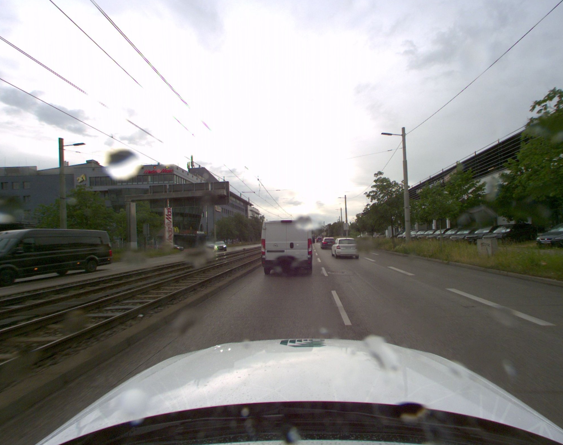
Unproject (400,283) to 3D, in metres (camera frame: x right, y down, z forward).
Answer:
(3.85, 1.94, 8.49)

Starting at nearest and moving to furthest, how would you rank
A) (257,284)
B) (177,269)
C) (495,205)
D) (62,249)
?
(257,284), (177,269), (62,249), (495,205)

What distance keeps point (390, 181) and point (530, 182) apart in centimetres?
2002

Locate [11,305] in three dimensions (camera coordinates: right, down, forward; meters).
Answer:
(-7.30, 2.24, 7.82)

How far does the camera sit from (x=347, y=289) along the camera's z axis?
25.5 feet

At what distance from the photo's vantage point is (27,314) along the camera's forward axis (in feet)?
19.9

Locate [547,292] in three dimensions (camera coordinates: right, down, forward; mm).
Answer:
(6822, 1777, 6479)

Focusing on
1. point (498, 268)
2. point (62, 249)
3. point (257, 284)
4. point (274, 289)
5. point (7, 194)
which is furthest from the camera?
point (7, 194)

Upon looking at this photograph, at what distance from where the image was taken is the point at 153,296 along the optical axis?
7.97 m

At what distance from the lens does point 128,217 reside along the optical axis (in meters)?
33.0

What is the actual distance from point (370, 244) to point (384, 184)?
22.9 ft

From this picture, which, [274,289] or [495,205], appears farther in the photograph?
[495,205]

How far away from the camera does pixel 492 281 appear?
8.34m

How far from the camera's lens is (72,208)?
29.9 meters

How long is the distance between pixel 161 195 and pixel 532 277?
33.1m

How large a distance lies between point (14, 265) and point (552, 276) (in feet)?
68.0

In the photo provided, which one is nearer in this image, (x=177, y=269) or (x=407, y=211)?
(x=177, y=269)

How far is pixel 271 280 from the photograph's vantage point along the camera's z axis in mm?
9644

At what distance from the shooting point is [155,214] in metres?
40.9

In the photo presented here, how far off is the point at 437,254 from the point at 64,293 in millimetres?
17771

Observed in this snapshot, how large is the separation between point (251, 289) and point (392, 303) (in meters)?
3.96

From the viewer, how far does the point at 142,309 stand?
5.89 metres

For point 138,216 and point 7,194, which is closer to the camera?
point 138,216
